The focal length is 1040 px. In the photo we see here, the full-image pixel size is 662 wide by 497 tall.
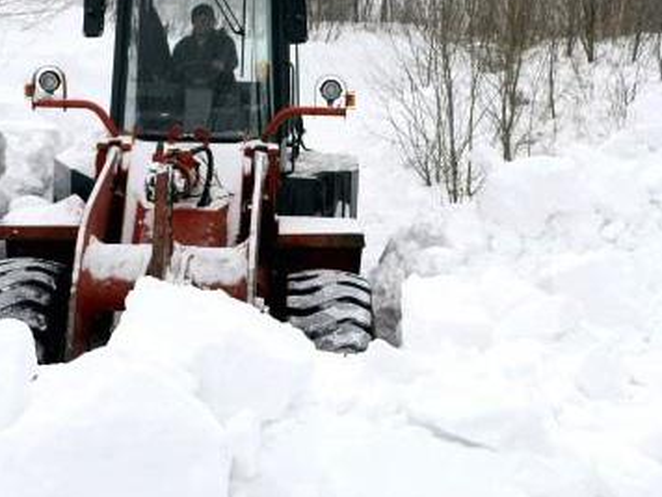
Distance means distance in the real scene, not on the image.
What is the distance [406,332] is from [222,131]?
84.6 inches

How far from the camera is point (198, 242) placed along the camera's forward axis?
5.26 meters

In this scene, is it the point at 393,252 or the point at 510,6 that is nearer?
the point at 393,252

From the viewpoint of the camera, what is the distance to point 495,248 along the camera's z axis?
20.8ft

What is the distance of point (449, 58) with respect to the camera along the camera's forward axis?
9.17 metres

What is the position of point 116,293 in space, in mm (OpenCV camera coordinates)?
(-1020, 212, 4871)

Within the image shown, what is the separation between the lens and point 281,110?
6148mm

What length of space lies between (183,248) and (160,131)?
1.40m

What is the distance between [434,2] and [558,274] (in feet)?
15.1

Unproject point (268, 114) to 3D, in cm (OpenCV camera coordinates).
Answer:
(-38, -82, 633)

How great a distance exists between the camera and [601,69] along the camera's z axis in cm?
1334

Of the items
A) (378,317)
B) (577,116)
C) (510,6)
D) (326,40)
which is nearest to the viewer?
(378,317)

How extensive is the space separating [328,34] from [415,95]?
11.1 meters

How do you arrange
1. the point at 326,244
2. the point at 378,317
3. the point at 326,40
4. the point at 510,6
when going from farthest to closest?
the point at 326,40, the point at 510,6, the point at 378,317, the point at 326,244

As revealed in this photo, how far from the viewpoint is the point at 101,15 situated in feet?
19.4

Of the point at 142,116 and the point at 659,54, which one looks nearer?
the point at 142,116

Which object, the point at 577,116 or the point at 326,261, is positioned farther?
the point at 577,116

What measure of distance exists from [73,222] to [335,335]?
168 centimetres

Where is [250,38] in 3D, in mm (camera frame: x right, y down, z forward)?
(-488, -1268, 6241)

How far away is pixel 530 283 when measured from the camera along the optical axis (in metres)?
5.46

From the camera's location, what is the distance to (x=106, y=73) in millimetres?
14482

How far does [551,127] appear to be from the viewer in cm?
1197

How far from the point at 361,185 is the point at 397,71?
3.36 metres
